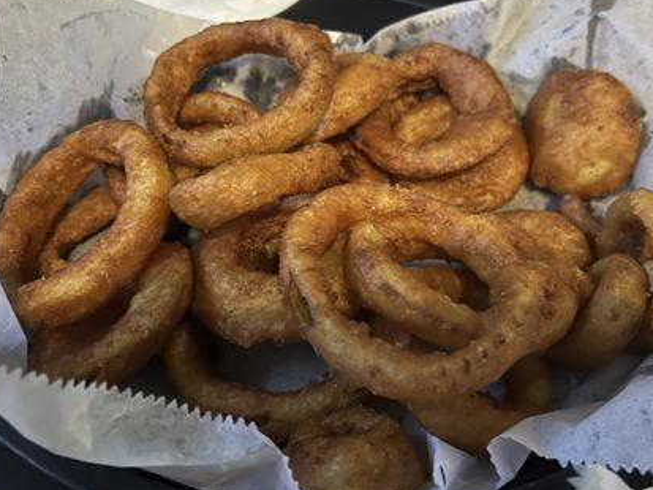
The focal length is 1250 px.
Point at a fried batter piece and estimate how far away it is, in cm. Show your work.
Location: (582, 133)
Opposite edges: (581, 70), (584, 196)
Apparent span = √((584 - 581)² + (196 - 70)²) = 126 px
Real span ≈ 4.7 cm
Distance = focal length · real span / apparent span = 1250 · 4.7 / 126 = 46.6 cm
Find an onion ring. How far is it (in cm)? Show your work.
Location: (483, 250)
Opposite edges: (280, 263), (565, 329)
Apparent span = √((565 - 280)² + (329 - 263)²) = 293 px
Real span ≈ 8.9 cm
Distance = focal length · real span / apparent span = 1250 · 8.9 / 293 = 38.0 cm
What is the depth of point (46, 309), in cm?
39.6
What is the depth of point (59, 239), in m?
0.44
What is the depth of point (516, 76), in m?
0.49
